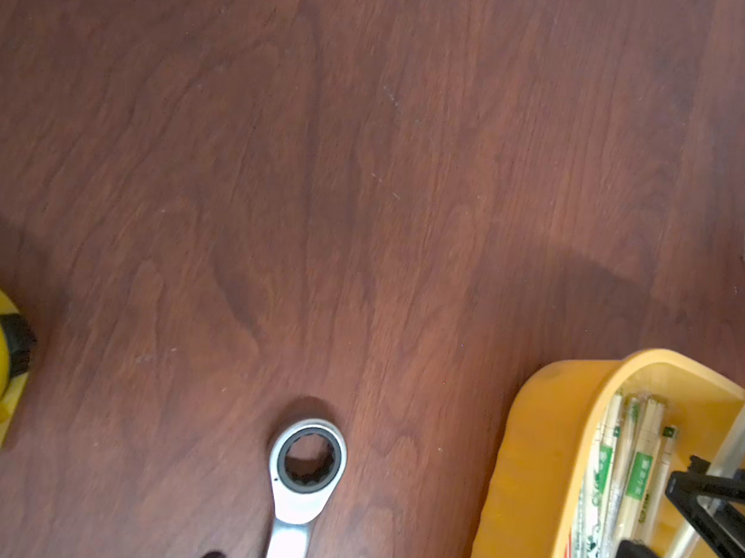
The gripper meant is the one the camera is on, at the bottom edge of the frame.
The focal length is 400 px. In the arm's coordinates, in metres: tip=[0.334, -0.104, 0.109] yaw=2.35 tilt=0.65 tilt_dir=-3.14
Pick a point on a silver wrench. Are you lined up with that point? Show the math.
Silver wrench: at (298, 478)
Going straight down, the gripper lands at: (338, 450)
Error right in the picture ≈ -0.015 m
Error up in the picture ≈ -0.010 m
Picture right, in the arm's axes = (cos(yaw), sin(yaw)) = (cos(2.35), sin(2.35)) = (-0.703, 0.711)
Picture up, in the arm's axes = (-sin(yaw), cos(yaw)) = (-0.711, -0.703)
Move = error right × picture right + error up × picture up = -0.015 × (-0.703, 0.711) + (-0.010) × (-0.711, -0.703) = (0.018, -0.004) m
New position = tip + move = (0.334, -0.104) + (0.018, -0.004) = (0.352, -0.108) m
Distance to move = √(0.018² + (-0.004)²) = 0.018 m
Lined up (within 0.02 m)? 0.018 < 0.02, so yes
